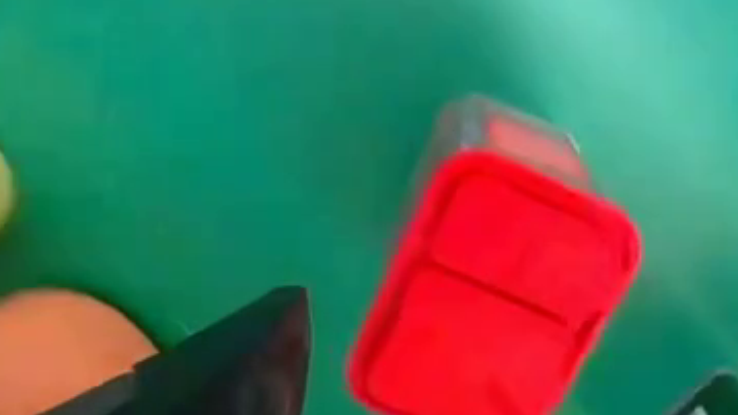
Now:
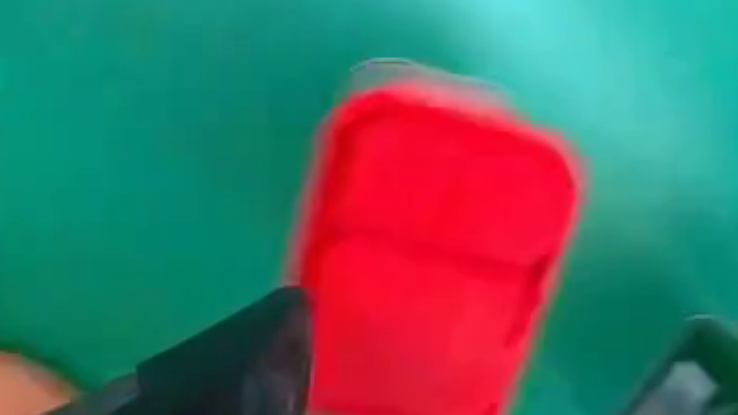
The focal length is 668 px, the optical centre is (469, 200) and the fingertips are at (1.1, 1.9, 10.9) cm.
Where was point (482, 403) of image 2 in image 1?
out of view
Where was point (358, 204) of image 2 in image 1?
[447, 243]
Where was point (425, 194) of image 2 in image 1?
[505, 247]
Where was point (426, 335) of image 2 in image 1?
[485, 364]
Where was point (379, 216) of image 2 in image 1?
[462, 257]
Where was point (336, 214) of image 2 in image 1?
[428, 249]
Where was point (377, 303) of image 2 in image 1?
[448, 329]
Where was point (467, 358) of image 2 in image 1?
[516, 391]
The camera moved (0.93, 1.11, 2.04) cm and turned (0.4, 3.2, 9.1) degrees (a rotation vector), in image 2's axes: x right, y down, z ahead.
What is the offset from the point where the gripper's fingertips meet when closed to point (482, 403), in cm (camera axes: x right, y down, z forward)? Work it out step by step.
Same point in image 1: out of view, so can't triangulate
Depth by eye ≈ 13.7 cm
Right of the camera = (x - centre x) * depth / focal length = (482 - 469) * 13.7 / 668 = 0.3 cm
Down from the camera = (y - centre y) * depth / focal length = (403 - 200) * 13.7 / 668 = 4.2 cm
From the fingertips = (right, down, depth) - fingertips = (0.3, 4.2, 13.7) - (1.1, 1.9, 10.9) = (-0.8, 2.3, 2.8) cm
Would closing now pinch that exact spot? no
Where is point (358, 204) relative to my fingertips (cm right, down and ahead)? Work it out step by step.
Same point in image 1: (447, 243)
Lens distortion: small
With the camera's turn undone = (447, 243) rotated by (-0.4, -3.2, -9.1) degrees = (417, 254)
Parallax in x = 417 - 358 = 59 px
Pixels from centre = 417 - 469 = -52 px
Depth = (focal length * move right - pixels from centre * move ahead) / parallax = (668 * 0.93 - (-52) * 2.04) / 59 = (621.24 - (-106.08)) / 59 = 727.32 / 59 = 12.3 cm
Right of the camera = (x - centre x) * depth / focal length = (358 - 469) * 12.3 / 668 = -2.0 cm
Down from the camera = (y - centre y) * depth / focal length = (204 - 200) * 12.3 / 668 = 0.1 cm
From the fingertips = (right, down, depth) - fingertips = (-2.0, 0.1, 12.3) - (1.1, 1.9, 10.9) = (-3.1, -1.8, 1.4) cm
Would closing now pinch that exact spot? no
